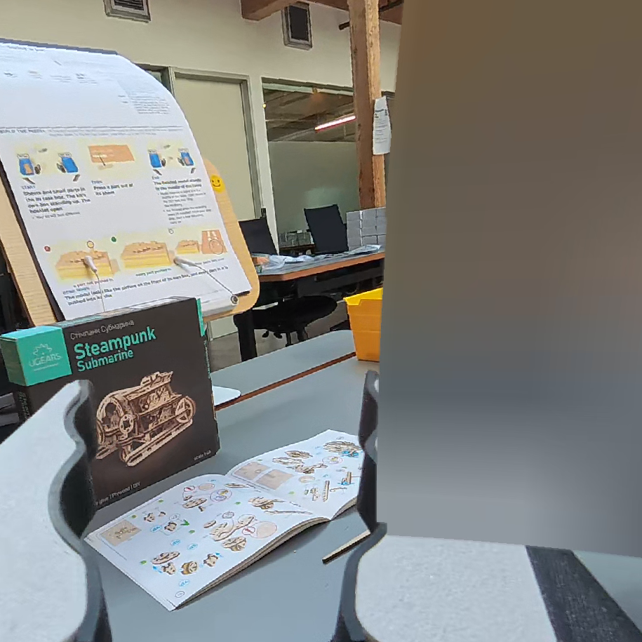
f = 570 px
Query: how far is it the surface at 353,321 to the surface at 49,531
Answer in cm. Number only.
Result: 88.1
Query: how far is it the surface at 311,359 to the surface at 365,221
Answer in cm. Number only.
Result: 298.4
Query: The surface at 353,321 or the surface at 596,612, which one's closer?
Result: surface at 596,612
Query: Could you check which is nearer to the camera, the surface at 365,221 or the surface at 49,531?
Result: surface at 49,531
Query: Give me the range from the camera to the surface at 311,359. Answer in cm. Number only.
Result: 100.3
